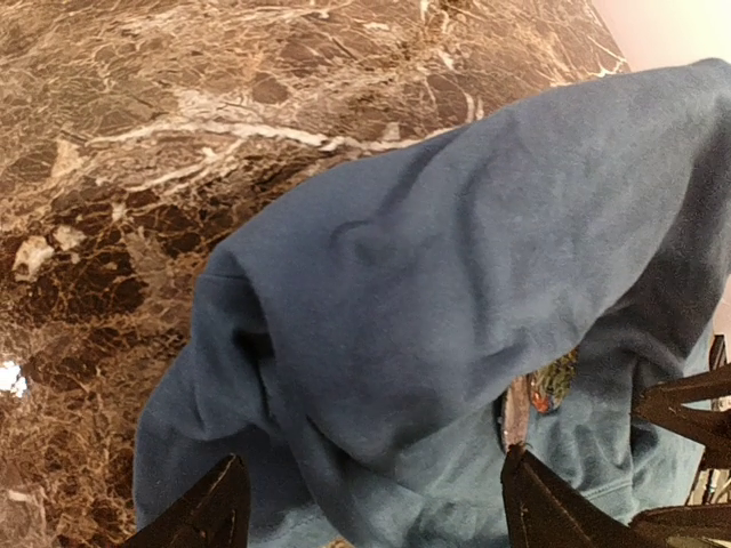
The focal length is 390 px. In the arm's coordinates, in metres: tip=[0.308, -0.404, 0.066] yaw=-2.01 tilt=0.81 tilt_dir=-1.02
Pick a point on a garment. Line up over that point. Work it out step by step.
Garment: at (369, 314)
Spot straight below the gripper: (342, 467)
Gap right in the picture ≈ 0.006 m
Gap up in the picture ≈ 0.046 m
Picture right, in the arm's axes = (cos(yaw), sin(yaw)) = (cos(-2.01), sin(-2.01)) = (-0.425, -0.905)
Picture up, in the arm's axes = (-sin(yaw), cos(yaw)) = (0.905, -0.425)
Move = gap right × picture right + gap up × picture up = 0.006 × (-0.425, -0.905) + 0.046 × (0.905, -0.425) = (0.039, -0.025) m
Goal = tip + move = (0.308, -0.404) + (0.039, -0.025) = (0.347, -0.429) m
Distance to move = √(0.039² + (-0.025)²) = 0.046 m
Lined up already (within 0.02 m)? 0.046 ≥ 0.02, so no
